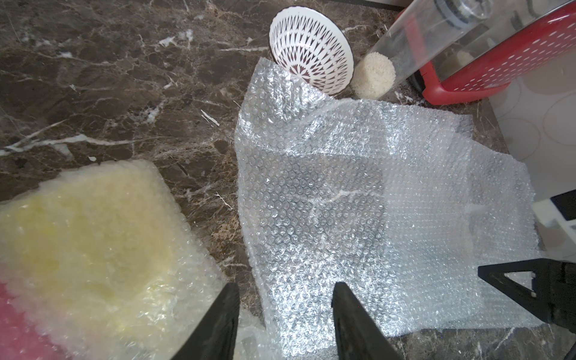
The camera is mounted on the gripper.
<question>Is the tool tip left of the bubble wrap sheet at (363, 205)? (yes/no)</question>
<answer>Yes</answer>
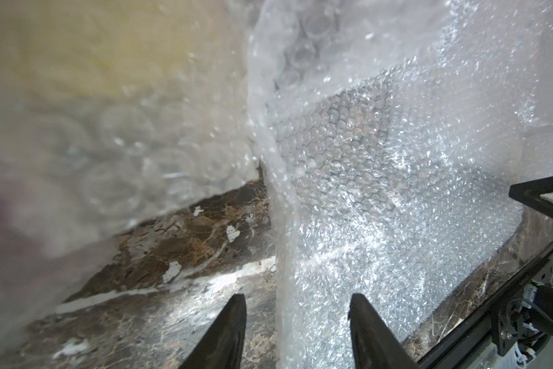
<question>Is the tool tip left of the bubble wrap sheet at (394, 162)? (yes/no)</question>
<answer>Yes</answer>
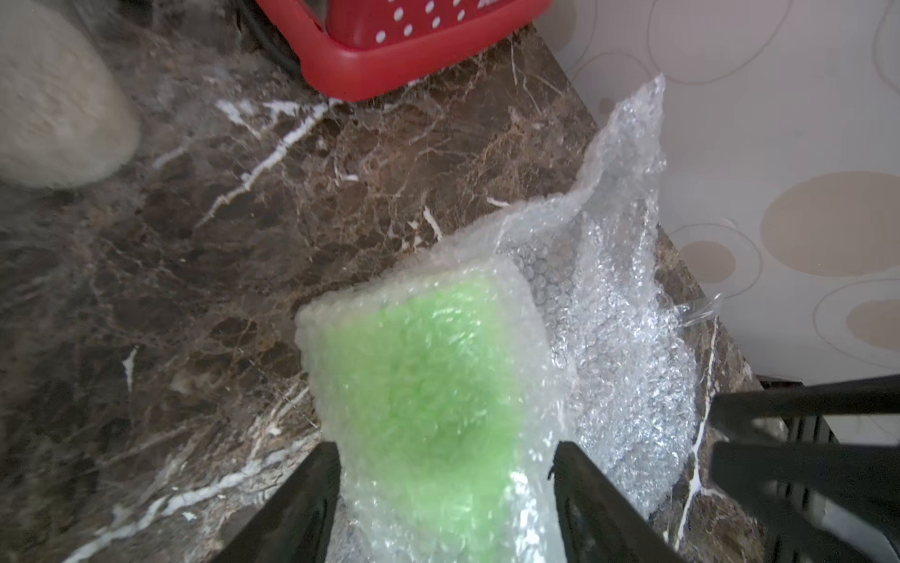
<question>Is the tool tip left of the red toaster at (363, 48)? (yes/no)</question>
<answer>No</answer>
